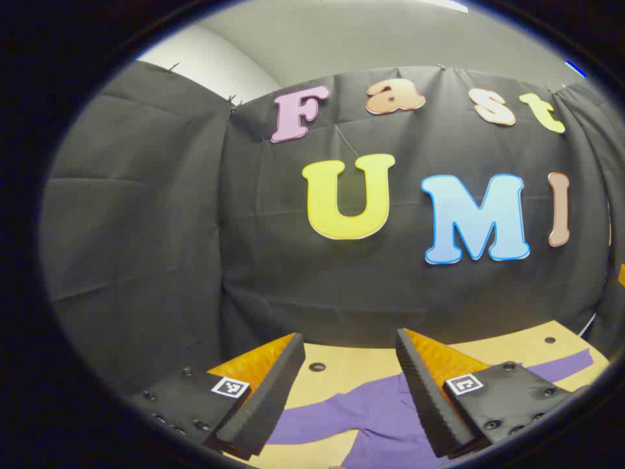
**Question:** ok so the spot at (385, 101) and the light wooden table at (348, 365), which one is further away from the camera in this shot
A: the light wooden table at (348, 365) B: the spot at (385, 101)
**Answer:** B

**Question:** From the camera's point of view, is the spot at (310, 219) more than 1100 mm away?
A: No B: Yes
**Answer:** A

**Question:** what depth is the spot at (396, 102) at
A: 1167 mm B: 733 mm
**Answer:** B

